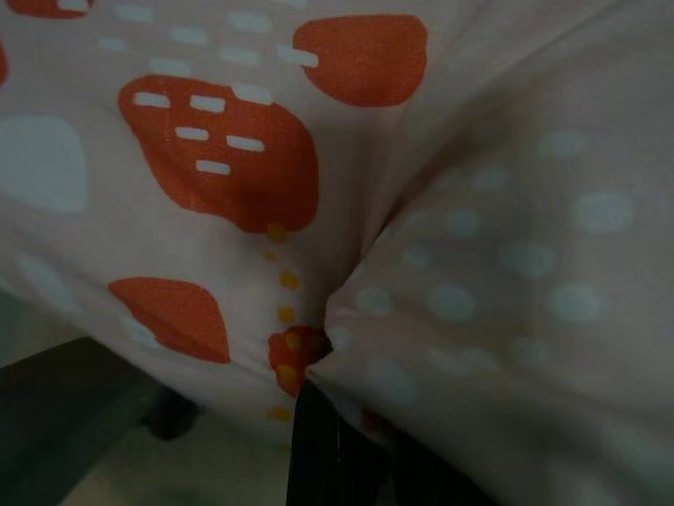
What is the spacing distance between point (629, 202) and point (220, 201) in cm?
7.3

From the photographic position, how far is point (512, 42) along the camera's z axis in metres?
0.08

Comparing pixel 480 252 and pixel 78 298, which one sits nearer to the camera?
pixel 480 252

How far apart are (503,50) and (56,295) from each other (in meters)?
0.12

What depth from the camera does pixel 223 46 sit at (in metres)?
0.09

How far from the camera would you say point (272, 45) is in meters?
0.09

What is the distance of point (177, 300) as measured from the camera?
0.314 ft

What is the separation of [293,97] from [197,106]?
2.0 centimetres

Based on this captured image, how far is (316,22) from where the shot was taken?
0.09m

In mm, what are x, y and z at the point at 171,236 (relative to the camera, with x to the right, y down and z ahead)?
(-36, -2, 92)

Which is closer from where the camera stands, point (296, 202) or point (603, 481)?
point (603, 481)

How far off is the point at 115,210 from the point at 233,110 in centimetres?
3.3

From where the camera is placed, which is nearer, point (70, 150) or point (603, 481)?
point (603, 481)

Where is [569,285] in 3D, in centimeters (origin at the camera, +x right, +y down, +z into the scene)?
(3.5, 0.6, 6.5)

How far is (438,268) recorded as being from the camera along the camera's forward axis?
0.07 meters

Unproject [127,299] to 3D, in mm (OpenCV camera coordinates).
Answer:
(-47, 12, 96)

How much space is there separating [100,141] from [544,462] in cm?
10.3

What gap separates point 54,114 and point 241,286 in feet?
0.18

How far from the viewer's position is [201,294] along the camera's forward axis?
0.315ft

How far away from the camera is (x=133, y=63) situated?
0.295 feet

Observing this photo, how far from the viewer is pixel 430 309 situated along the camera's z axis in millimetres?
69
